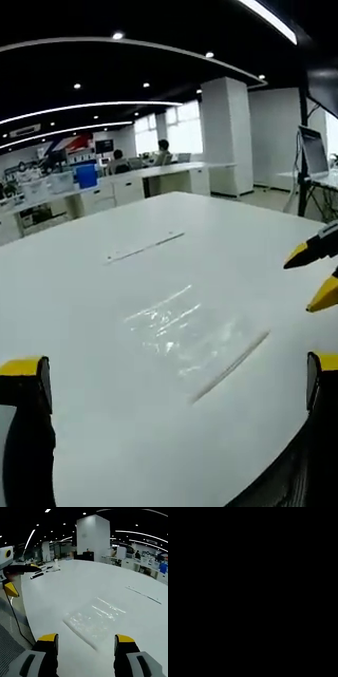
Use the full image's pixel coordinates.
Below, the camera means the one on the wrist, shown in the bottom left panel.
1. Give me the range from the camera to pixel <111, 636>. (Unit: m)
about 0.215 m
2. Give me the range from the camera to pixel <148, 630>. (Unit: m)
about 0.202 m
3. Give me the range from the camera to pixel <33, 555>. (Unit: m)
about 4.862 m
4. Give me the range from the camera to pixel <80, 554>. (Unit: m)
about 2.903 m
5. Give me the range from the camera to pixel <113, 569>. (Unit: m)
about 0.891 m
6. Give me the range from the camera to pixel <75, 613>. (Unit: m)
about 0.313 m
